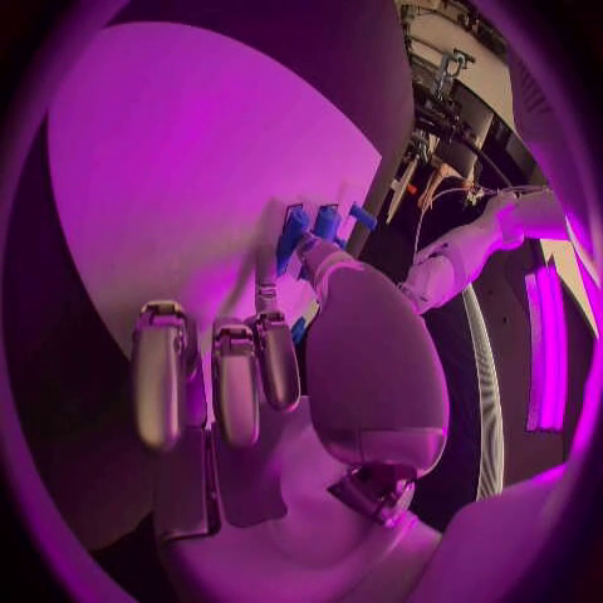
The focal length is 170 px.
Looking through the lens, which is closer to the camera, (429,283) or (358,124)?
(358,124)

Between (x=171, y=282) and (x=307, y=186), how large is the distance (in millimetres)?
120

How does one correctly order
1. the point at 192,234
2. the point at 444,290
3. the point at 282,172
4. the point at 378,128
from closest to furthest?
1. the point at 192,234
2. the point at 282,172
3. the point at 378,128
4. the point at 444,290

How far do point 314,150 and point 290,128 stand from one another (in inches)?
1.40

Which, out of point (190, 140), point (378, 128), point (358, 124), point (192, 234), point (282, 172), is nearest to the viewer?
point (190, 140)

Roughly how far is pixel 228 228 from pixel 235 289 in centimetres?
4.5

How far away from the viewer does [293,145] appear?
9.6cm

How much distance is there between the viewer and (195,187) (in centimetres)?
6.3

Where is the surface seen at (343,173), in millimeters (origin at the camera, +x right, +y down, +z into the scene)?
(56, -122, 177)

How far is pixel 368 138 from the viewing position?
181mm

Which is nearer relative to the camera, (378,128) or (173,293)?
(173,293)

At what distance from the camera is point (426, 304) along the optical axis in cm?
30.5

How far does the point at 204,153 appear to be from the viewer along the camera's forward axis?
0.06 metres

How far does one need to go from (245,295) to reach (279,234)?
0.05 m

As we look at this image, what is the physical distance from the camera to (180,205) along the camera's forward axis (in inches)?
2.41

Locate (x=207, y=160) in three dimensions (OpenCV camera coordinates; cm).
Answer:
(-4.0, -5.1, 6.1)

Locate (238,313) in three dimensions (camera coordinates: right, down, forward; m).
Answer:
(-0.053, 0.009, 0.147)

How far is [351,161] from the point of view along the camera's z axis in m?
0.17

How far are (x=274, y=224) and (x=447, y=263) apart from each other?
1.271 ft

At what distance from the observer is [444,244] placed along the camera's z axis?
1.069 feet

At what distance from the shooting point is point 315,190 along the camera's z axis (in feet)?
0.49

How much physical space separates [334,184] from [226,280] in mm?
144

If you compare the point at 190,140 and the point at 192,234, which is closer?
the point at 190,140
